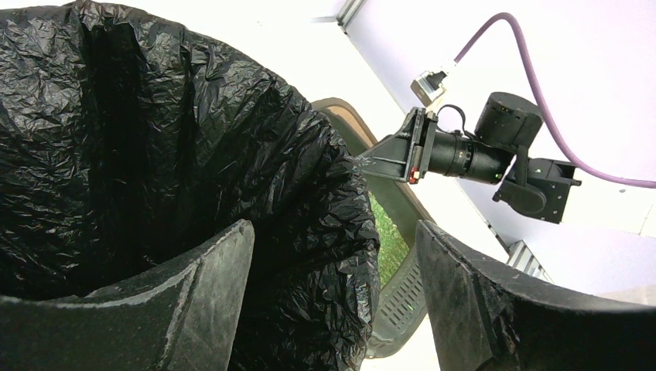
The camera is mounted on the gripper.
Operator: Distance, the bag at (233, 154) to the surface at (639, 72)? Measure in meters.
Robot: The surface at (639, 72) lies at a distance from the bag at (233, 154) of about 0.707 metres.
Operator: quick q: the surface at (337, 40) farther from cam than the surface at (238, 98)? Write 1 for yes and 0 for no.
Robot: 1
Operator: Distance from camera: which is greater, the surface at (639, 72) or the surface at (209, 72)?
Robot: Measured from the camera, the farther of the surface at (639, 72) and the surface at (209, 72) is the surface at (639, 72).
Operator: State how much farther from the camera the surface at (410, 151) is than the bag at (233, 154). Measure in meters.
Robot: The distance from the camera to the surface at (410, 151) minus the distance to the bag at (233, 154) comes out to 0.203 metres.
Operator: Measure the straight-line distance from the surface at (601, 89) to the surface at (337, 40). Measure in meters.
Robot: Going straight from the surface at (601, 89) to the surface at (337, 40) covers 0.550 metres.
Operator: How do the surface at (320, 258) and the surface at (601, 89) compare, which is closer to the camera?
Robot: The nearer to the camera, of the surface at (320, 258) and the surface at (601, 89), is the surface at (320, 258).
